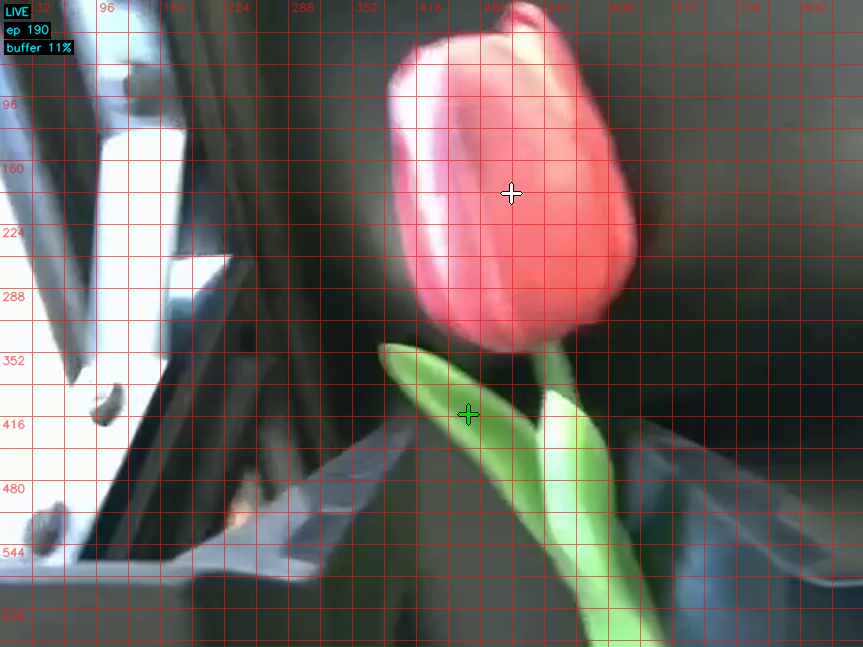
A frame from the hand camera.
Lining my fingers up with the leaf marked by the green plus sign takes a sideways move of 0.4 inches to the left.
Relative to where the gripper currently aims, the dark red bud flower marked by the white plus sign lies 0.1 inches to the left and 1.8 inches up.
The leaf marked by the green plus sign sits 4.4 inches from the camera.
